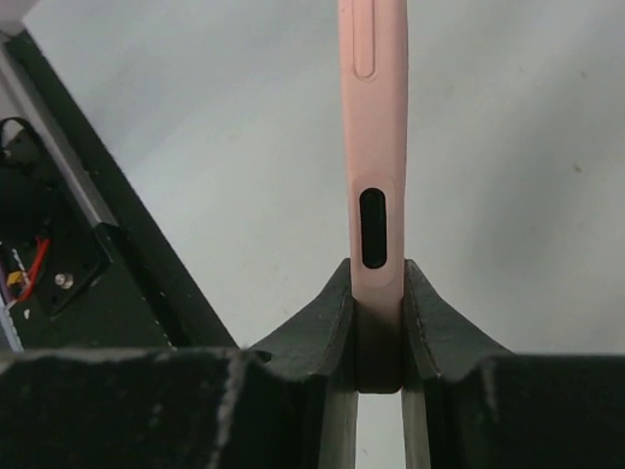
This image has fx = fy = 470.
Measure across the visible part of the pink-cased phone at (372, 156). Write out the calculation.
True span ≈ 1.2 cm
Edges: (346, 156), (405, 156)
Span in pixels = 405 - 346 = 59 px
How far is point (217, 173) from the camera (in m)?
0.384
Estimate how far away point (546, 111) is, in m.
0.306
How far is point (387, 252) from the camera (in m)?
0.099
